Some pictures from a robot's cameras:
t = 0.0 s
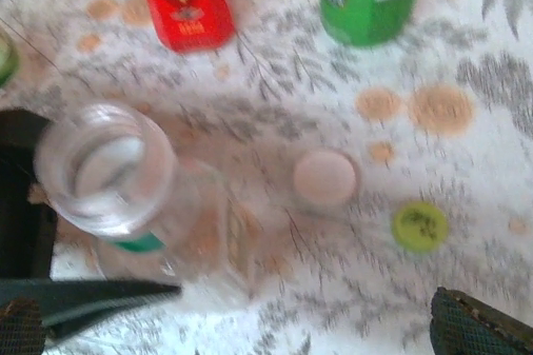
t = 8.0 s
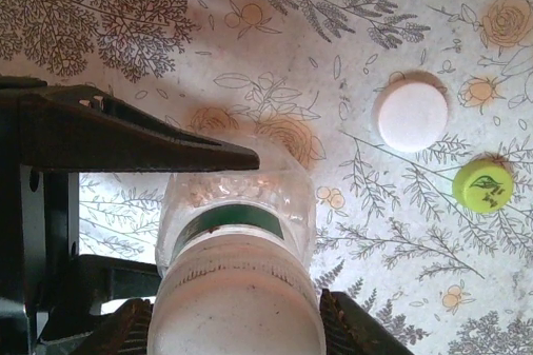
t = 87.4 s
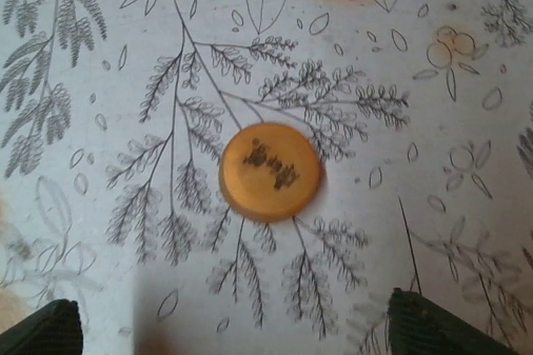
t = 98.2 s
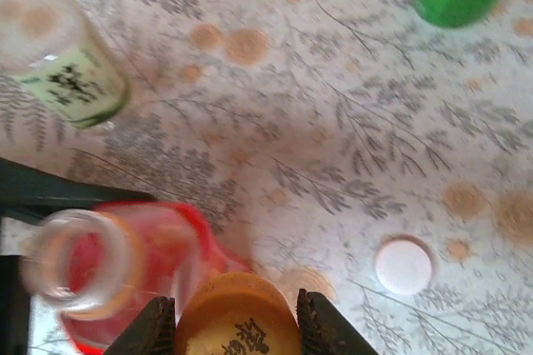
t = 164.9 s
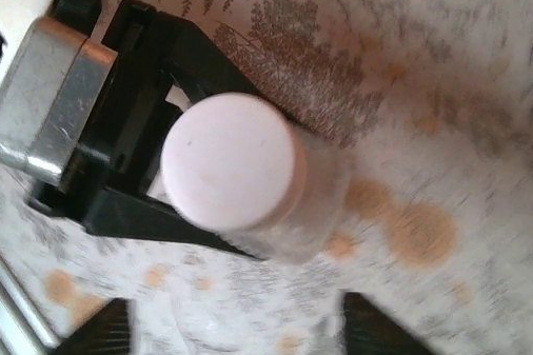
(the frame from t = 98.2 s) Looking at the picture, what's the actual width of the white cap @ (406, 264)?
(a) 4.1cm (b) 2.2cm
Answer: (a)
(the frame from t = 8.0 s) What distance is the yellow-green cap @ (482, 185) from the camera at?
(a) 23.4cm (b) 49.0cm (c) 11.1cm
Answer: (a)
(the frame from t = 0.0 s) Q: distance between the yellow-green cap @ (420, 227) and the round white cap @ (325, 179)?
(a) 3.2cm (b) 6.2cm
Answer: (b)
